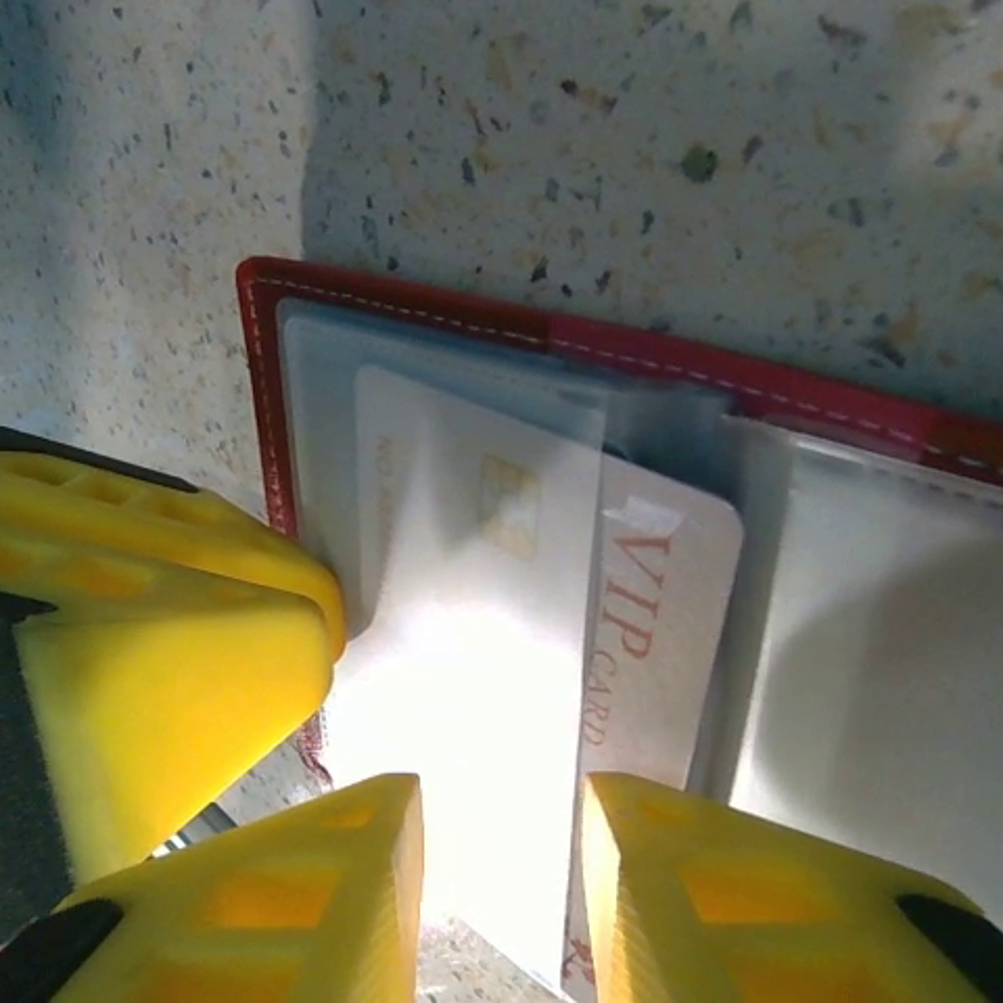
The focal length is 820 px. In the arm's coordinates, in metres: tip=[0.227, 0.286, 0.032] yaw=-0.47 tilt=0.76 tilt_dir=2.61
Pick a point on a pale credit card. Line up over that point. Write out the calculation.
Pale credit card: at (460, 690)
Spot straight below the gripper: (573, 757)
Offset right in the image ≈ -0.021 m
Offset up in the image ≈ 0.001 m
Image right, in the arm's axes = (cos(yaw), sin(yaw)) = (cos(-0.47), sin(-0.47)) = (0.892, -0.453)
Image up, in the arm's axes = (-sin(yaw), cos(yaw)) = (0.453, 0.892)
Move = offset right × image right + offset up × image up = -0.021 × (0.892, -0.453) + 0.001 × (0.453, 0.892) = (-0.018, 0.010) m
Target = tip + move = (0.227, 0.286) + (-0.018, 0.010) = (0.209, 0.296) m
Length of the move = √((-0.018)² + 0.010²) = 0.021 m
Lined up before moving (within 0.02 m)? 0.021 ≥ 0.02, so no
